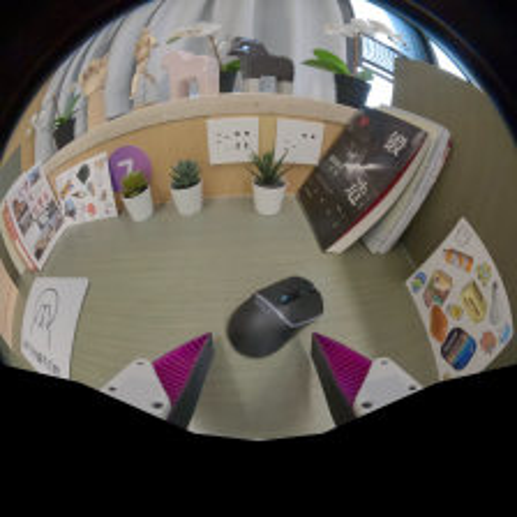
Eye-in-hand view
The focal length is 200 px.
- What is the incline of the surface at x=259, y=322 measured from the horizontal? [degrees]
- 28°.
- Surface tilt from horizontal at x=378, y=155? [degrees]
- 64°.
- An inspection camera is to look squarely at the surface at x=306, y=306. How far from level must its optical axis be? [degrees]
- 61°.
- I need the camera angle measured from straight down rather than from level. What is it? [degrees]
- 43°.
